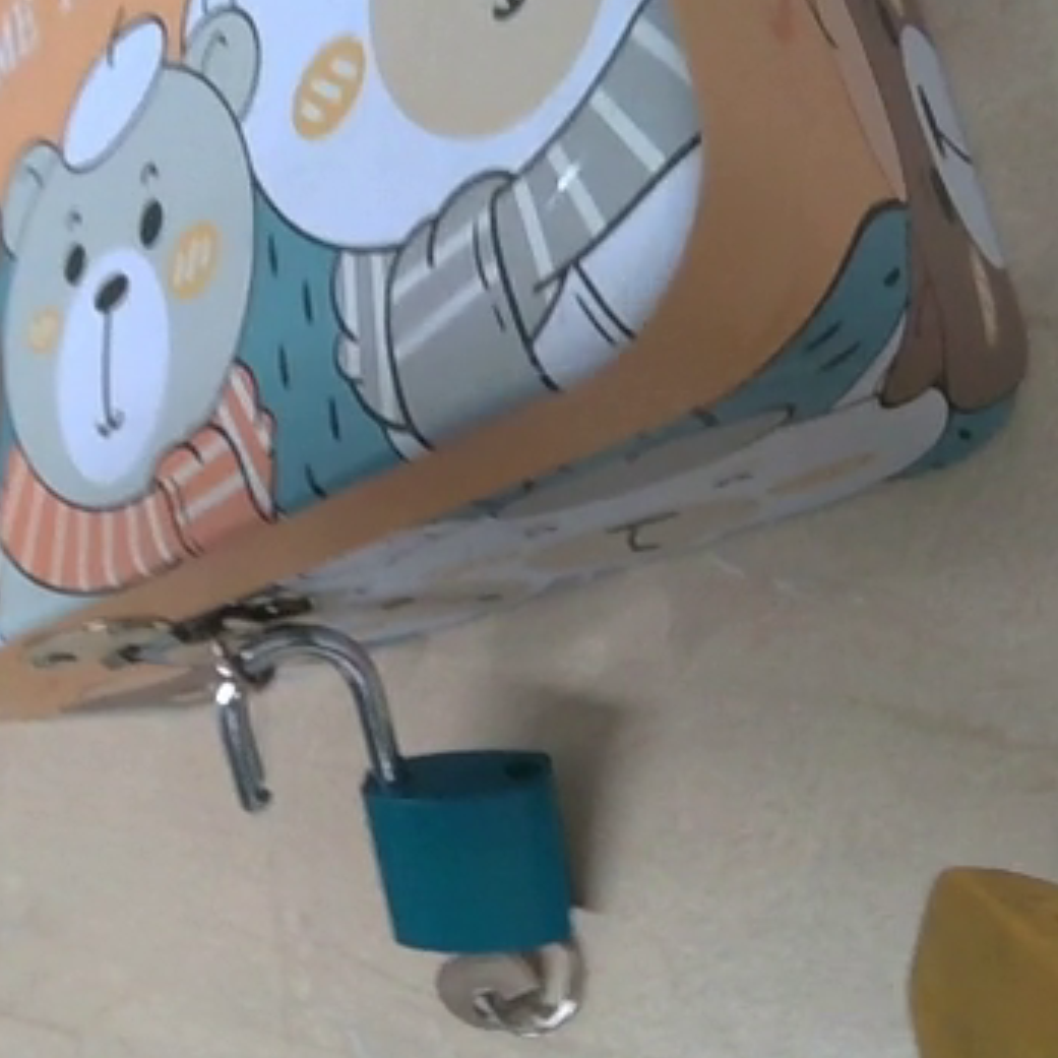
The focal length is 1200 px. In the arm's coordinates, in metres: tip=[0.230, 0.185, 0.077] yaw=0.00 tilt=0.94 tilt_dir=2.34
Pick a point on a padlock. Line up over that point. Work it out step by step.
Padlock: pixel (464, 846)
Spot straight below the gripper: (814, 860)
Error right in the image ~ -0.034 m
Error up in the image ~ 0.001 m
Image right, in the arm's axes = (cos(yaw), sin(yaw)) = (cos(0.00), sin(0.00)) = (1.000, 0.000)
Image up, in the arm's axes = (-sin(yaw), cos(yaw)) = (0.000, 1.000)
Move = error right * image right + error up * image up = -0.034 * (1.000, 0.000) + 0.001 * (0.000, 1.000) = (-0.034, 0.001) m
New position = tip + move = (0.230, 0.185) + (-0.034, 0.001) = (0.196, 0.186) m
Distance to move = sqrt((-0.034)**2 + 0.001**2) = 0.034 m
Lined up to begin with (within 0.02 m)? 0.034 >= 0.02, so no
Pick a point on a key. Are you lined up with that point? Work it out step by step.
Key: pixel (510, 989)
Spot straight below the gripper: (814, 860)
Error right in the image ~ -0.046 m
Error up in the image ~ -0.021 m
Image right, in the arm's axes = (cos(yaw), sin(yaw)) = (cos(0.00), sin(0.00)) = (1.000, 0.000)
Image up, in the arm's axes = (-sin(yaw), cos(yaw)) = (0.000, 1.000)
Move = error right * image right + error up * image up = -0.046 * (1.000, 0.000) + (-0.021) * (0.000, 1.000) = (-0.046, -0.021) m
New position = tip + move = (0.230, 0.185) + (-0.046, -0.021) = (0.184, 0.164) m
Distance to move = sqrt((-0.046)**2 + (-0.021)**2) = 0.051 m
Lined up (within 0.02 m)? 0.051 >= 0.02, so no
